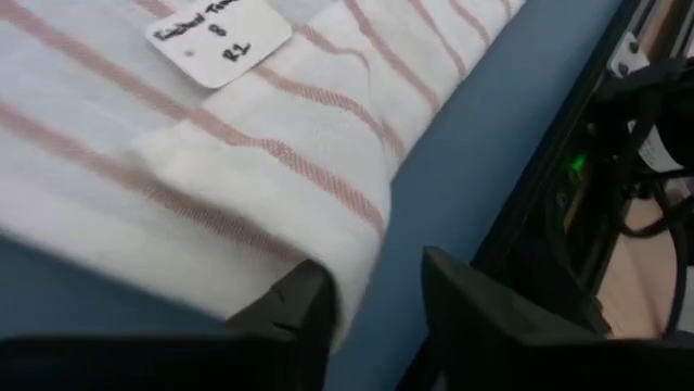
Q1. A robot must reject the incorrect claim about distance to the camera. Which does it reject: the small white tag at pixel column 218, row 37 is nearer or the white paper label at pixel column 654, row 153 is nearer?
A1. the white paper label is nearer

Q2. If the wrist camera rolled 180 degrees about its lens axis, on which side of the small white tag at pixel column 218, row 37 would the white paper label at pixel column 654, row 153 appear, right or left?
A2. left

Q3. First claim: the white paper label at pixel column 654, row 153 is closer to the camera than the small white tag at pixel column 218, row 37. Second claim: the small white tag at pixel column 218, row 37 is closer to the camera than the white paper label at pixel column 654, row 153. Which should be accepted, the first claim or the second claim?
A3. the second claim

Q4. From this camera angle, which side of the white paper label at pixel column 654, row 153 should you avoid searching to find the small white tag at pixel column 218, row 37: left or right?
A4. right

